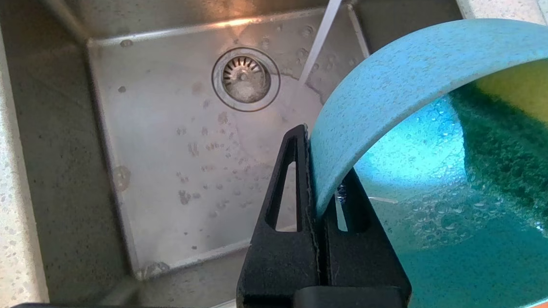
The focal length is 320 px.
**The strainer drain at (x=245, y=79) to pixel (x=481, y=221), how far, in inches?**
Straight-line distance, the strainer drain at (x=245, y=79) to pixel (x=481, y=221): 16.6 inches.

**Pixel (x=514, y=173) to pixel (x=119, y=50), how far, in inches?**
Straight-line distance, pixel (x=514, y=173) to pixel (x=119, y=50): 20.6 inches.

**Pixel (x=35, y=240) to pixel (x=32, y=17), how far, in inches?**
Straight-line distance, pixel (x=35, y=240) to pixel (x=32, y=17): 9.3 inches.

**Pixel (x=83, y=259) to pixel (x=175, y=144), how far, in inches?**
Straight-line distance, pixel (x=83, y=259) to pixel (x=175, y=144): 8.3 inches.

**I'm trying to tell which is farther from the camera, the strainer drain at (x=245, y=79) or pixel (x=481, y=221).**
From the camera's viewpoint, the farther of the strainer drain at (x=245, y=79) and pixel (x=481, y=221) is the strainer drain at (x=245, y=79).

**i need the depth for pixel (x=175, y=144)
In inches, please.**
The camera sees pixel (x=175, y=144) at a depth of 19.1 inches.

